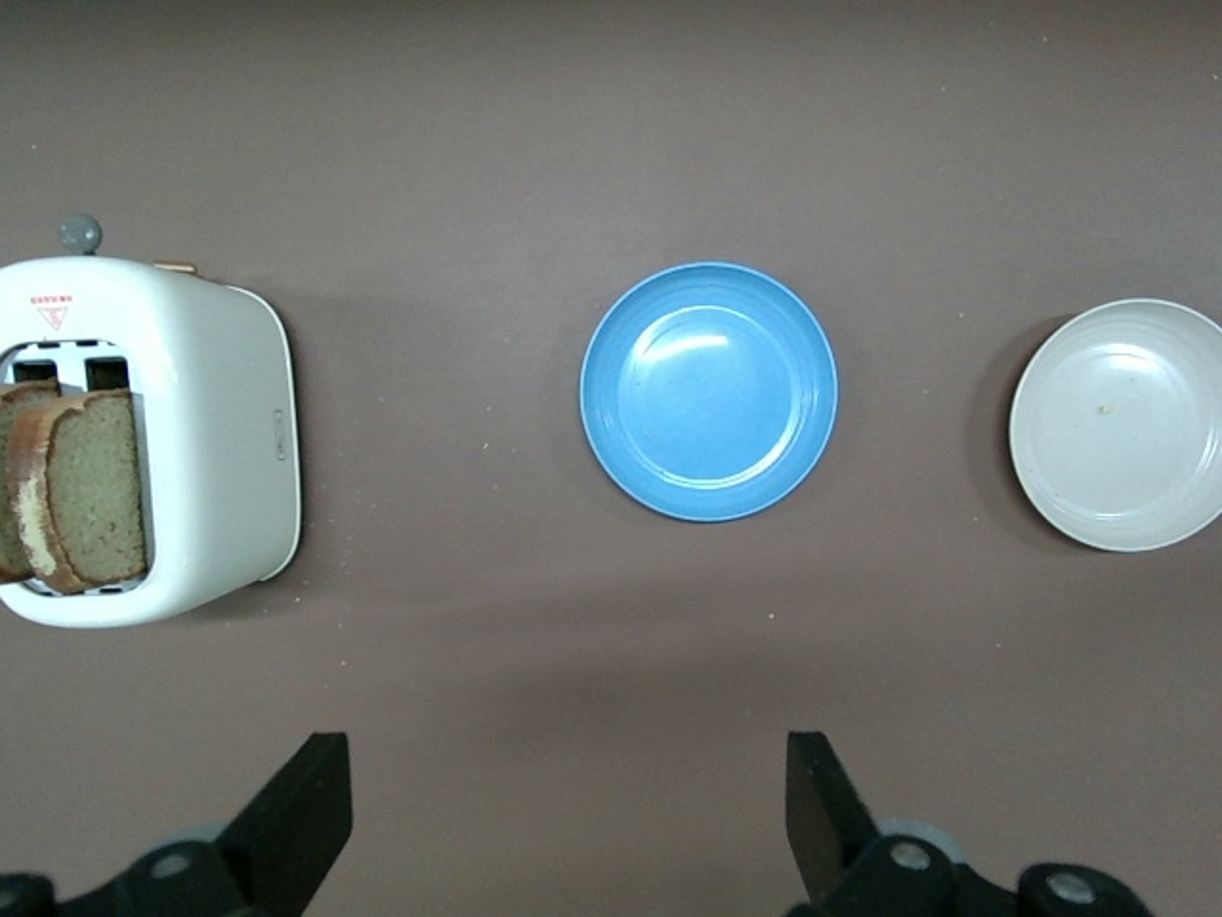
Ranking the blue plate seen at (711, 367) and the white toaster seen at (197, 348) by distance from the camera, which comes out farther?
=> the blue plate
